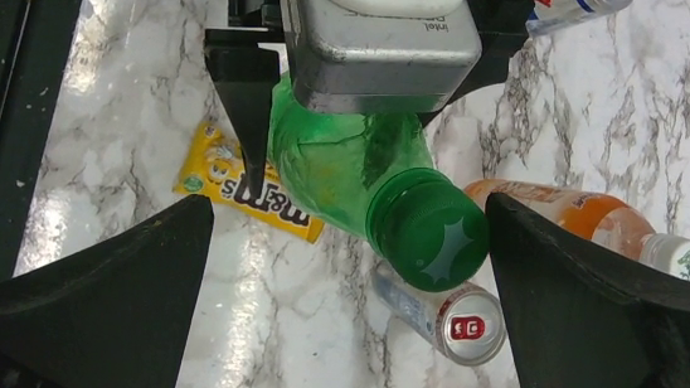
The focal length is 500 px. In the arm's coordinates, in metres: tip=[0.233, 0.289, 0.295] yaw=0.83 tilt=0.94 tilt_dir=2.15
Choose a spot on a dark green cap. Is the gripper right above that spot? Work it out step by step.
Dark green cap: pixel (435, 239)
Where the gripper would land: (327, 200)
Gap right in the picture ~ 0.019 m
Gap up in the picture ~ -0.008 m
Picture right, in the arm's axes = (cos(yaw), sin(yaw)) = (cos(0.83), sin(0.83)) = (0.675, 0.738)
Picture up, in the arm's axes = (-sin(yaw), cos(yaw)) = (-0.738, 0.675)
Move = gap right * picture right + gap up * picture up = 0.019 * (0.675, 0.738) + (-0.008) * (-0.738, 0.675) = (0.019, 0.009) m
Goal = tip + move = (0.233, 0.289) + (0.019, 0.009) = (0.252, 0.298) m
Distance to move = sqrt(0.019**2 + 0.009**2) = 0.021 m
Lined up (within 0.02 m)? 0.021 >= 0.02, so no
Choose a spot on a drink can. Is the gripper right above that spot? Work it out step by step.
Drink can: pixel (470, 325)
Where the gripper would land: (327, 200)
Gap right in the picture ~ 0.131 m
Gap up in the picture ~ -0.099 m
Picture right, in the arm's axes = (cos(yaw), sin(yaw)) = (cos(0.83), sin(0.83)) = (0.675, 0.738)
Picture up, in the arm's axes = (-sin(yaw), cos(yaw)) = (-0.738, 0.675)
Move = gap right * picture right + gap up * picture up = 0.131 * (0.675, 0.738) + (-0.099) * (-0.738, 0.675) = (0.161, 0.030) m
Goal = tip + move = (0.233, 0.289) + (0.161, 0.030) = (0.394, 0.319) m
Distance to move = sqrt(0.161**2 + 0.030**2) = 0.164 m
Lined up (within 0.02 m)? 0.164 >= 0.02, so no
